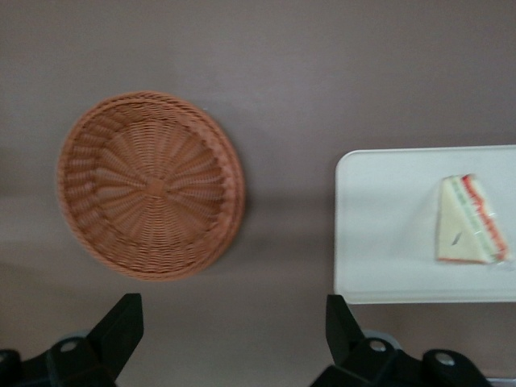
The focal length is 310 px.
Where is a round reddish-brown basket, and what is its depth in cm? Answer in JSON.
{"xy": [151, 179], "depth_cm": 51.7}
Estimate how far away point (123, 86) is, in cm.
50.2
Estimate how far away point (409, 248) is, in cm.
53.0
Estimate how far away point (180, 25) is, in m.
0.481
